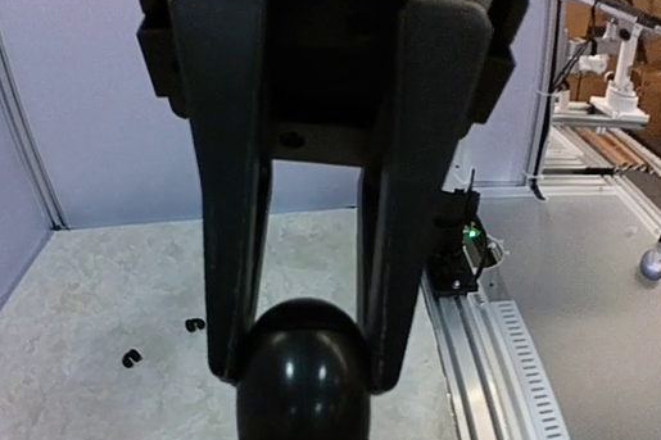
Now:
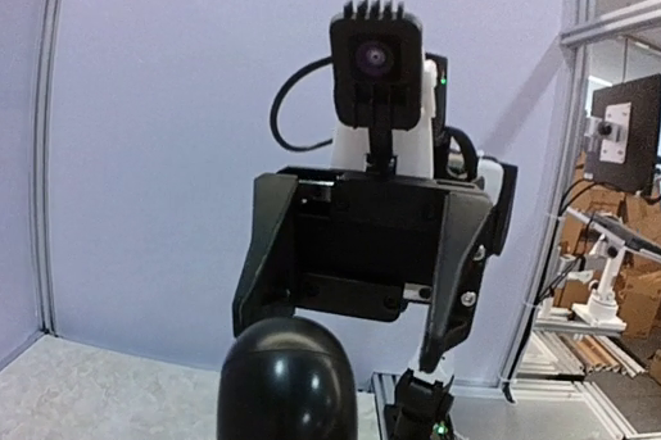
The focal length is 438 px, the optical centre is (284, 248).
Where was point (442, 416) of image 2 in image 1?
[471, 217]
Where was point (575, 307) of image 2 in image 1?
[593, 100]
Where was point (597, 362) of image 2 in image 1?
[623, 161]
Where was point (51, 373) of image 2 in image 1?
[69, 266]
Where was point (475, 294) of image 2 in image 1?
moved
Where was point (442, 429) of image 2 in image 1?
[473, 232]
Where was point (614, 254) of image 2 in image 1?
[626, 37]
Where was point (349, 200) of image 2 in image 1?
moved
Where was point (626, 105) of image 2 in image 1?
out of view
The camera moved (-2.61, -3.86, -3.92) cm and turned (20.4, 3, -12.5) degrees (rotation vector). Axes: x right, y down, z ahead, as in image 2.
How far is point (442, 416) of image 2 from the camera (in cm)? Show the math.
In image 1: (471, 217)
Lens distortion: too large to triangulate
Depth: about 59.5 cm
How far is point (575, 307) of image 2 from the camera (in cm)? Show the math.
In image 1: (593, 100)
Lens distortion: too large to triangulate
Depth: about 124.7 cm
